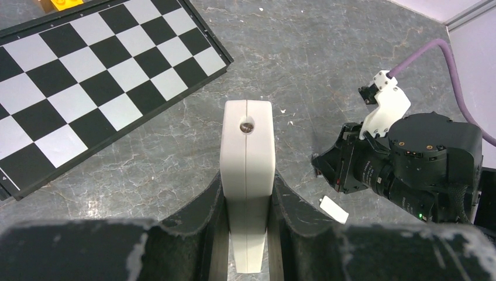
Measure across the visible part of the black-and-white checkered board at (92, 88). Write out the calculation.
Physical size ~ 15.1 cm
Endpoints: (51, 22), (119, 131)
Size in pixels = sqrt((119 - 51)**2 + (131 - 22)**2) = 128 px
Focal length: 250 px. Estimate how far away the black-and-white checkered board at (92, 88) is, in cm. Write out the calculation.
Distance = focal length * physical size / size in pixels = 250 * 15.1 / 128 = 29.5 cm
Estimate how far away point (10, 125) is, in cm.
25.9
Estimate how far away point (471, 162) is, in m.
0.21
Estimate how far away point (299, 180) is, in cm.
42.8
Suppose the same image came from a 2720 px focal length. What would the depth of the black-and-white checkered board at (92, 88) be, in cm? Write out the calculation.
Distance = focal length * physical size / size in pixels = 2720 * 15.1 / 128 = 320.9 cm
